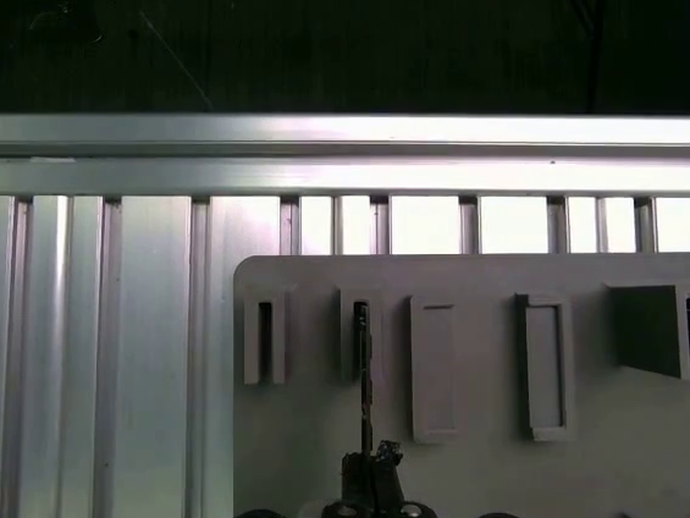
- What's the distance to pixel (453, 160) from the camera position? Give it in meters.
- around 0.217 meters
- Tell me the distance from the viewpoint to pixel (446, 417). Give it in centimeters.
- around 19.6 centimeters
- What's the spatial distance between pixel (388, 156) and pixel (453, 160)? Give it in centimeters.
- around 2.9 centimeters
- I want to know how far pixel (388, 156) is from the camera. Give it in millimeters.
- around 216 millimeters
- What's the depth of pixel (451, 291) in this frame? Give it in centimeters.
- around 20.6 centimeters
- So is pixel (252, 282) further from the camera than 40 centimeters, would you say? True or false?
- false
